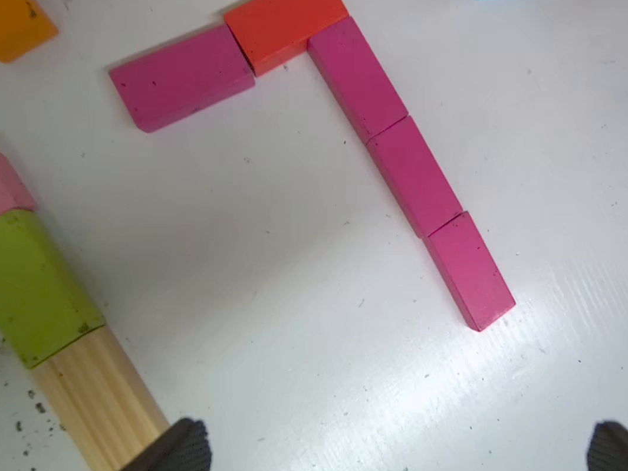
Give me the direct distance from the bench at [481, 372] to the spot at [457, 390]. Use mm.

Approx. 17 millimeters

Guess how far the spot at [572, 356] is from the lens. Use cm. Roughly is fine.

Approx. 22 centimeters

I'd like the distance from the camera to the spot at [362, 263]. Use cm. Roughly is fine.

Approx. 22 centimeters

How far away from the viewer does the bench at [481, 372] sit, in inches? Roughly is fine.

Approx. 9 inches

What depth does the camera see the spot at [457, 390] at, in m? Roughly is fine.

Approx. 0.22 meters

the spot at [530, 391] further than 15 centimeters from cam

Yes

